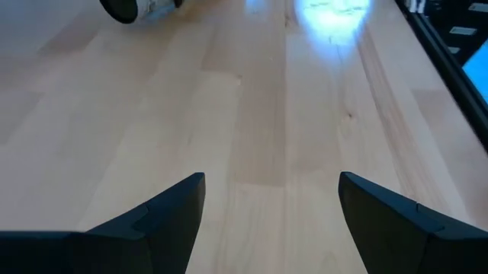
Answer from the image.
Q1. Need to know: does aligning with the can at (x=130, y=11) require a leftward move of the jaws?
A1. Yes.

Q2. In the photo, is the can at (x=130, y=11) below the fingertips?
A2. No.

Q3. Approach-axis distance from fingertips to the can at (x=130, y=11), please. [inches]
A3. 9 inches along the approach axis.

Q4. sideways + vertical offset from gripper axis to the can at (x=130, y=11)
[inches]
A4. Go 6 inches to the left and 4 inches up.

